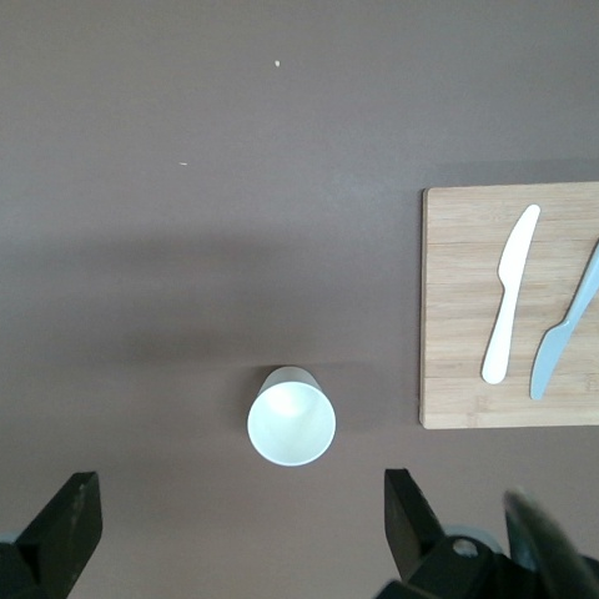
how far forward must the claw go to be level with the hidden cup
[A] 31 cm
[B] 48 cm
A

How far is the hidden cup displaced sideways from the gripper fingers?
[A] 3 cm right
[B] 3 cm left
A

